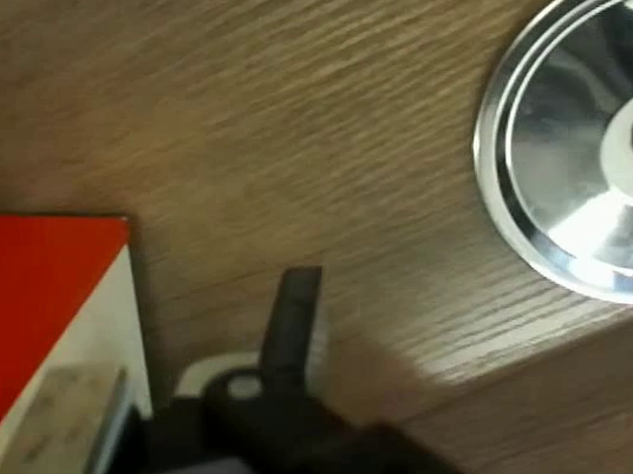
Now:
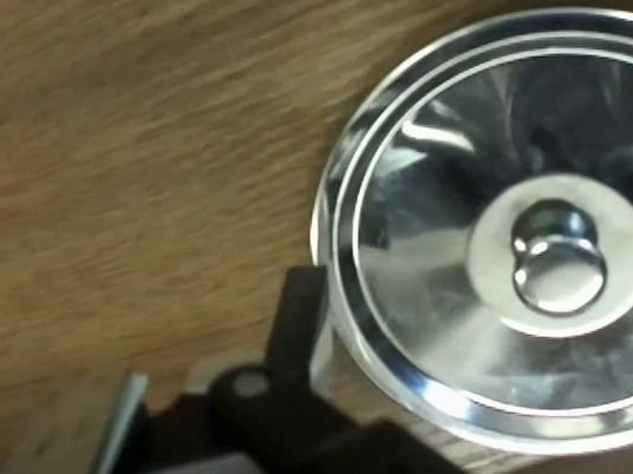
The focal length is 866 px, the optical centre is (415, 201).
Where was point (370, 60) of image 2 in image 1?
[524, 1]
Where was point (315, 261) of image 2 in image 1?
[476, 165]
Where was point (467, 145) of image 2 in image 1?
[601, 64]
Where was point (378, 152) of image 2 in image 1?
[529, 75]
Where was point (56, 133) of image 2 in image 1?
[264, 76]
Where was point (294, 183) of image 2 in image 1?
[459, 103]
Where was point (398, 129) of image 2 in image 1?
[546, 55]
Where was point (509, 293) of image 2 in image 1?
out of view
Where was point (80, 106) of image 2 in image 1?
[285, 53]
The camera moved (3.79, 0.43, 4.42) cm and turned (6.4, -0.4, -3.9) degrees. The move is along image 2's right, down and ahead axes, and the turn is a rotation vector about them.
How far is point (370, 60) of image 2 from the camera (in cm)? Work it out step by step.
Match in image 1: (524, 1)
Lens distortion: small
Corrected for the turn = (524, 1) rotated by (-6.4, 0.4, 3.9) degrees = (538, 108)
Disparity in x = 538 - 370 = 168 px
Pixels from centre = 538 - 415 = 123 px
Depth = (focal length * move right - pixels from centre * move ahead) / disparity = (866 * 3.79 - 123 * 4.42) / 168 = (3282.14 - 543.66) / 168 = 2738.48 / 168 = 16.3 cm
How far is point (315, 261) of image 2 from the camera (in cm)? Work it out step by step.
Match in image 1: (476, 165)
Lens distortion: small
Corrected for the turn = (476, 165) rotated by (-6.4, 0.4, 3.9) degrees = (481, 266)
Disparity in x = 481 - 315 = 166 px
Pixels from centre = 481 - 415 = 66 px
Depth = (focal length * move right - pixels from centre * move ahead) / disparity = (866 * 3.79 - 66 * 4.42) / 166 = (3282.14 - 291.72) / 166 = 2990.42 / 166 = 18.0 cm
